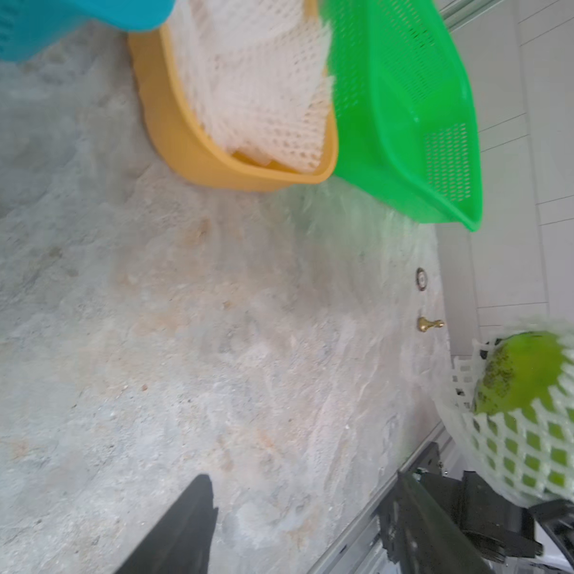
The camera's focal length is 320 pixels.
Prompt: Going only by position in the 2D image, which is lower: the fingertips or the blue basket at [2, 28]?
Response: the fingertips

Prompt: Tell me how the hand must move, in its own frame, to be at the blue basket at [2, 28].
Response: left: 14.0 centimeters, then up: 12.7 centimeters, then forward: 12.3 centimeters

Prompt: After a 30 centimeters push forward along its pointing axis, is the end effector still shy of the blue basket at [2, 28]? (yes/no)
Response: no

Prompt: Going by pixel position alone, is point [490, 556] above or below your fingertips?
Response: below

